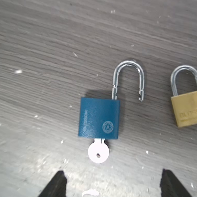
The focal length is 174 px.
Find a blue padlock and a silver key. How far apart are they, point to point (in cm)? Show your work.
Blue padlock: at (100, 121), depth ≈ 15.9 cm
Silver key: at (97, 151), depth ≈ 16.4 cm
Gap in the image plane ≈ 2.8 cm
Depth gap = 16.4 - 15.9 = 0.5 cm
Distance = sqrt(gap in the image plane^2 + depth gap^2) = sqrt(2.8^2 + 0.5^2) = 2.8 cm
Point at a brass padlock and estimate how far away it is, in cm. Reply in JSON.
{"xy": [192, 108], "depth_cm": 16.0}
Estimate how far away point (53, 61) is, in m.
0.180
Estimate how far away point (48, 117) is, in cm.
17.6
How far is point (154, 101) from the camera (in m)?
0.172
